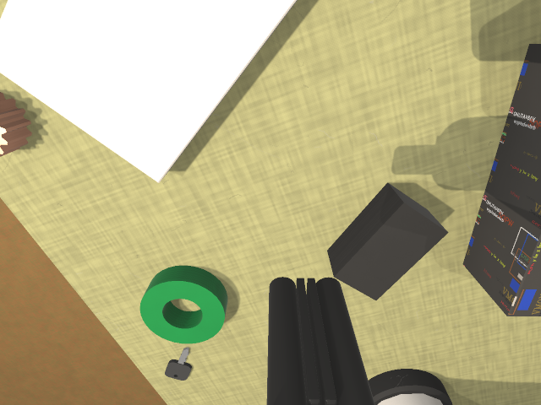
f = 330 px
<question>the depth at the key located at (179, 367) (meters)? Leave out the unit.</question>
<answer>0.311</answer>
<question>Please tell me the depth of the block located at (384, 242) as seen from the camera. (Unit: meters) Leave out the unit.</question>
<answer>0.213</answer>
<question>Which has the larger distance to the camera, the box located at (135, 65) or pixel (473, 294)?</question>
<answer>pixel (473, 294)</answer>
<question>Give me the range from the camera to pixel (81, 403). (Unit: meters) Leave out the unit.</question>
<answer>1.789</answer>
